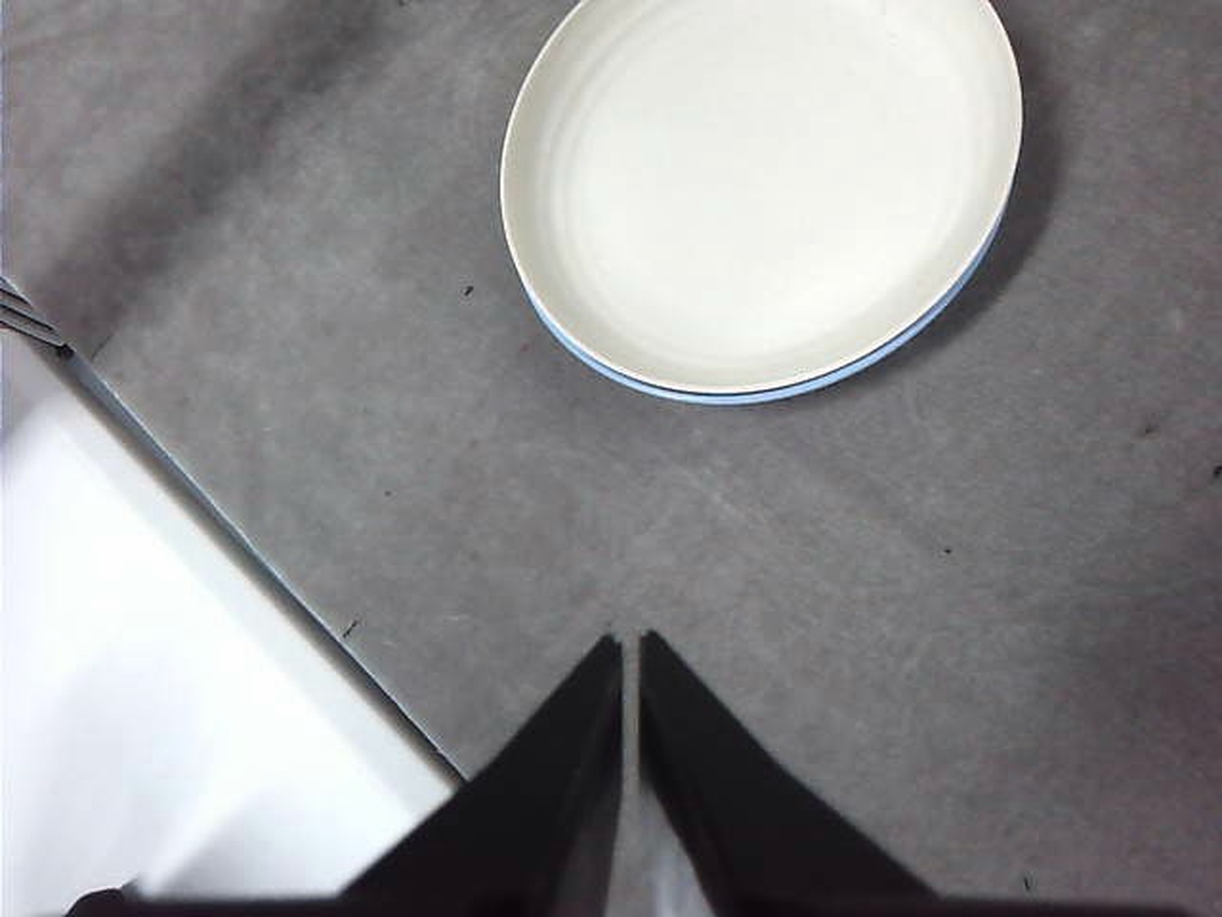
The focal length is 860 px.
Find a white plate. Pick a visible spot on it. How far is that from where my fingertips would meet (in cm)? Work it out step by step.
Where the fingertips would meet: pixel (632, 662), depth ≈ 12.3 cm
White plate: pixel (753, 190), depth ≈ 35.7 cm
Ahead = object depth − fingertip depth = 35.7 − 12.3 = 23.4 cm
Right of the fingertips ≈ 5.2 cm
Down from the fingertips ≈ -14.0 cm
Total distance = √(ahead² + right² + down²) = √(23.4² + 5.2² + (-14.0)²) = 27.8 cm
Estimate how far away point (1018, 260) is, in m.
0.32
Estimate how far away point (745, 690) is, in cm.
31.1
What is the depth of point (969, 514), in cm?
30.4
